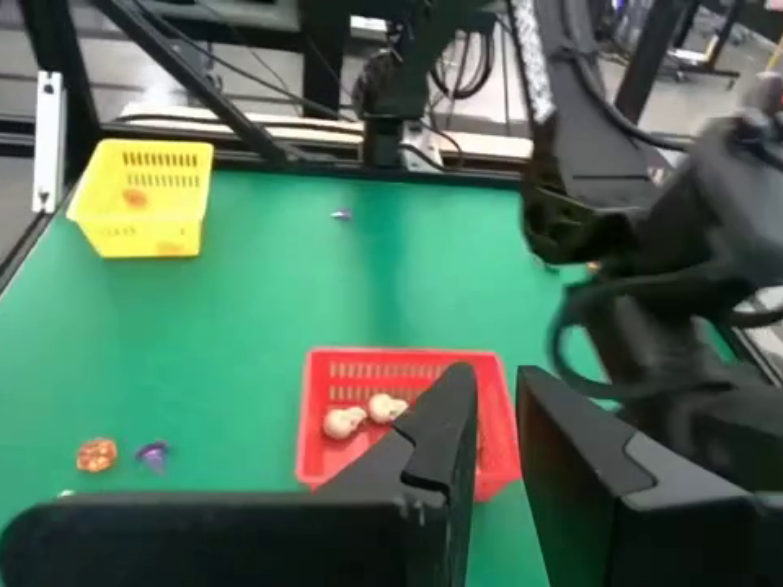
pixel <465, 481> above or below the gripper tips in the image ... Below.
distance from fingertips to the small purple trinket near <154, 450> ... 36 centimeters.
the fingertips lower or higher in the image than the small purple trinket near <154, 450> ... Higher.
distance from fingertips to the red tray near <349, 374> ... 32 centimeters.
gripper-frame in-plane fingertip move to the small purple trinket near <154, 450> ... Left 22 centimeters; down 18 centimeters.
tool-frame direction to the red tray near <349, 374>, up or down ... Down.
